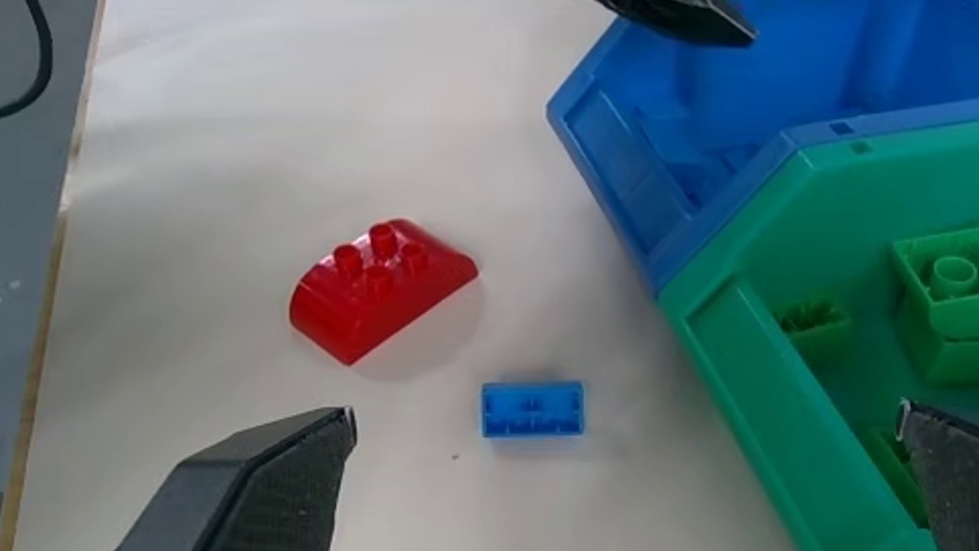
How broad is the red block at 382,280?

1.3 inches

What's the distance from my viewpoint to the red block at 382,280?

10.4 inches

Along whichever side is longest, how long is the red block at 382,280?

2.2 inches

